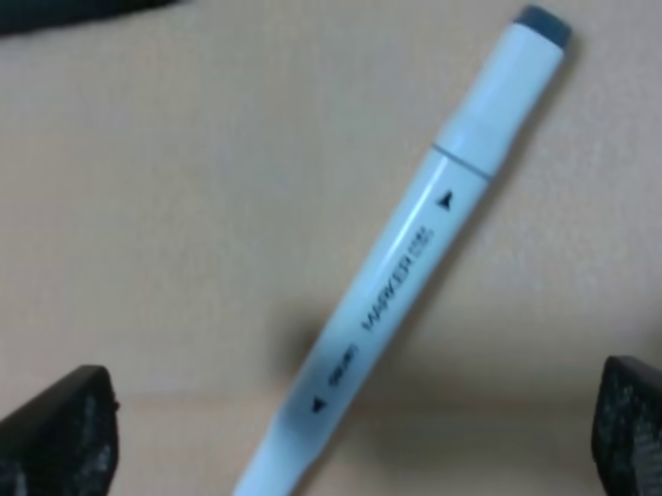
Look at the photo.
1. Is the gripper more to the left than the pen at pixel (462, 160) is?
yes
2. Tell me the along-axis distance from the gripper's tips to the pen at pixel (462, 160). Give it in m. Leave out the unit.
0.043
